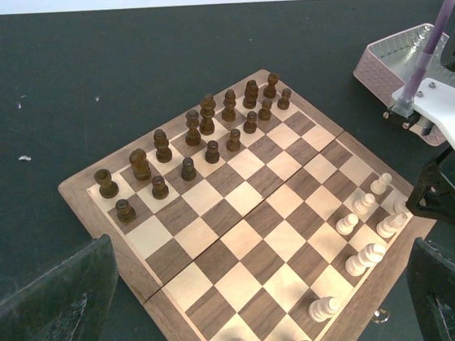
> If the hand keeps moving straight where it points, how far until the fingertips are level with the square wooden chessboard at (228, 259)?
143 mm
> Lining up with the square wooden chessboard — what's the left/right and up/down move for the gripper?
left: 32 mm, down: 143 mm
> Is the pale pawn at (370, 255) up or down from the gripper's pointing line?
down
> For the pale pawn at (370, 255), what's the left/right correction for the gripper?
right: 88 mm
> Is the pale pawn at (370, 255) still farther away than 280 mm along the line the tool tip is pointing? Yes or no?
no
